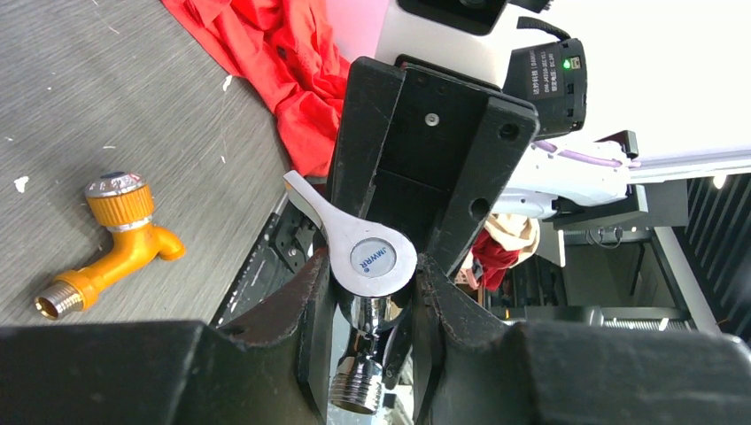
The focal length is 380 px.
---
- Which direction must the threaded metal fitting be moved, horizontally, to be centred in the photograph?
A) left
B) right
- B
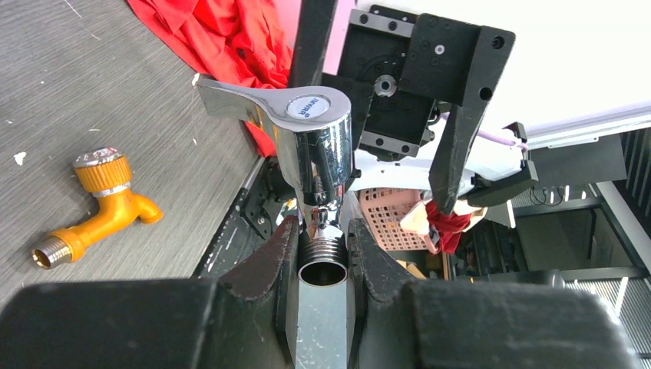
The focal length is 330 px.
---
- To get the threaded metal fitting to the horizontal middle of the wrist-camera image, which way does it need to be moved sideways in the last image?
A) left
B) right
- B
